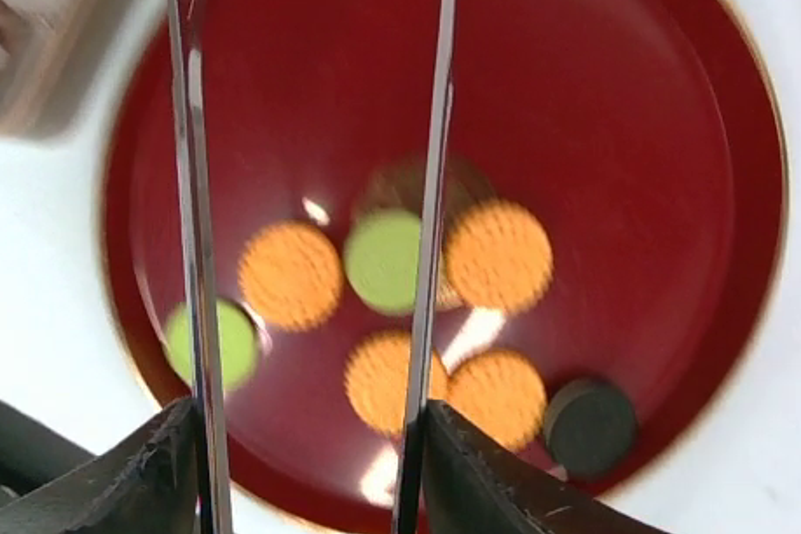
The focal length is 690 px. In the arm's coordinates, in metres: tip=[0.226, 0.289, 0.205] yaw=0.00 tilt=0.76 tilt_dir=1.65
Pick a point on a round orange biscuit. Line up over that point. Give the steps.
Round orange biscuit: pixel (290, 269)
Where the gripper would land: (340, 319)
Gap right in the image ≈ -0.023 m
Gap up in the image ≈ 0.024 m
Image right, in the arm's axes = (cos(yaw), sin(yaw)) = (cos(0.00), sin(0.00)) = (1.000, 0.000)
Image up, in the arm's axes = (-sin(yaw), cos(yaw)) = (0.000, 1.000)
Move = gap right × image right + gap up × image up = -0.023 × (1.000, 0.000) + 0.024 × (0.000, 1.000) = (-0.023, 0.024) m
New position = tip + move = (0.226, 0.289) + (-0.023, 0.024) = (0.203, 0.313) m
Distance to move = √((-0.023)² + 0.024²) = 0.033 m
Lined up before the move (within 0.02 m)? 0.033 ≥ 0.02, so no
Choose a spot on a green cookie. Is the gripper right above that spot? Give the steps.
Green cookie: pixel (383, 243)
Where the gripper would land: (340, 319)
Gap right in the image ≈ 0.019 m
Gap up in the image ≈ 0.036 m
Image right, in the arm's axes = (cos(yaw), sin(yaw)) = (cos(0.00), sin(0.00)) = (1.000, 0.000)
Image up, in the arm's axes = (-sin(yaw), cos(yaw)) = (0.000, 1.000)
Move = gap right × image right + gap up × image up = 0.019 × (1.000, 0.000) + 0.036 × (0.000, 1.000) = (0.019, 0.036) m
New position = tip + move = (0.226, 0.289) + (0.019, 0.036) = (0.245, 0.325) m
Distance to move = √(0.019² + 0.036²) = 0.041 m
Lined up (within 0.02 m)? 0.041 ≥ 0.02, so no
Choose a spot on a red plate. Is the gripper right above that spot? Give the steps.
Red plate: pixel (615, 110)
Where the gripper would land: (340, 319)
Gap right in the image ≈ 0.123 m
Gap up in the image ≈ 0.095 m
Image right, in the arm's axes = (cos(yaw), sin(yaw)) = (cos(0.00), sin(0.00)) = (1.000, 0.000)
Image up, in the arm's axes = (-sin(yaw), cos(yaw)) = (0.000, 1.000)
Move = gap right × image right + gap up × image up = 0.123 × (1.000, 0.000) + 0.095 × (0.000, 1.000) = (0.123, 0.095) m
New position = tip + move = (0.226, 0.289) + (0.123, 0.095) = (0.349, 0.384) m
Distance to move = √(0.123² + 0.095²) = 0.155 m
Lined up (within 0.02 m)? 0.155 ≥ 0.02, so no
